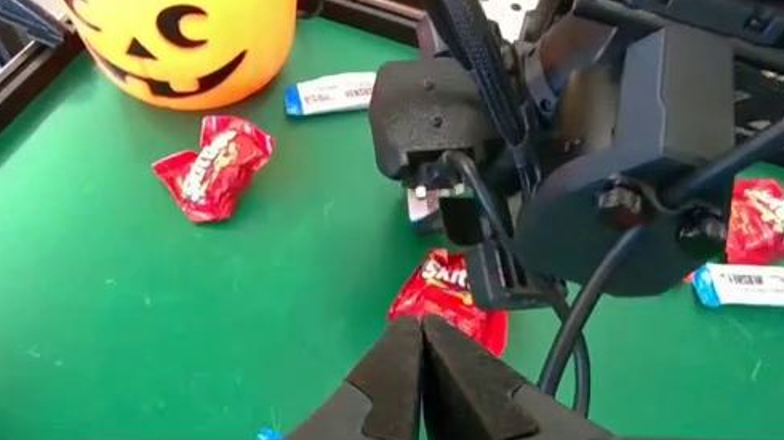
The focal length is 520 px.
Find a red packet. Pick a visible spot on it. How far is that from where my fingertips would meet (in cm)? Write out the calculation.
Where the fingertips would meet: at (424, 341), depth: about 11.0 cm
Red packet: at (207, 175), depth: about 33.8 cm
Forward = object depth - fingertip depth = 33.8 - 11.0 = 22.8 cm
Right of the fingertips: about -12.0 cm
Down from the fingertips: about -6.9 cm
Straight-line distance = sqrt(forward^2 + right^2 + down^2) = sqrt(22.8^2 + (-12.0)^2 + (-6.9)^2) = 26.7 cm
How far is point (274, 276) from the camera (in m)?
0.335
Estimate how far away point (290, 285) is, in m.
0.333
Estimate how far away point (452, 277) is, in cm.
33.2
